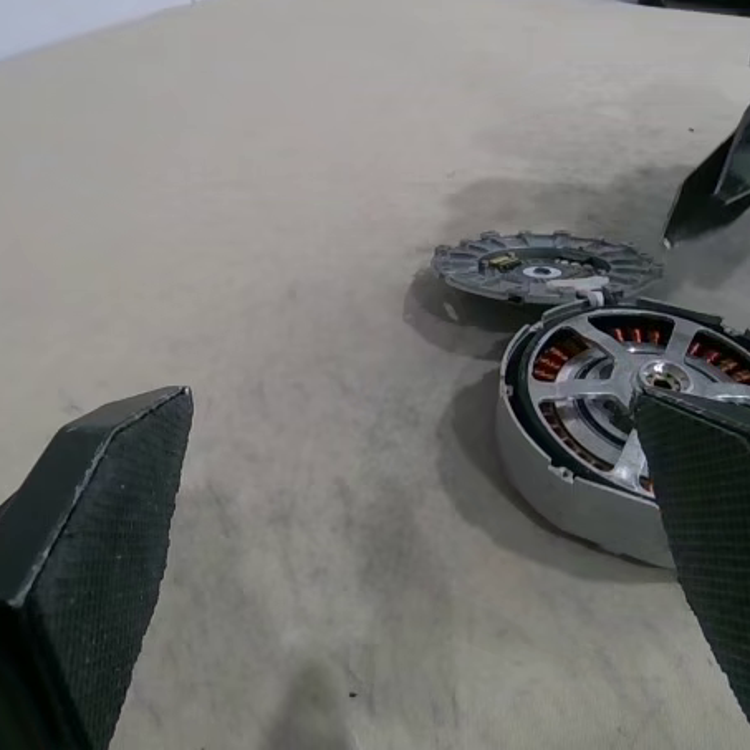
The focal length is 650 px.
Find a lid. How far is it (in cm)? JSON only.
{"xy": [553, 269], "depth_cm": 24.9}
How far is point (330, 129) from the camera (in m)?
0.406
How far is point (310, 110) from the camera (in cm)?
43.2
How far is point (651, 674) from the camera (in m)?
0.155
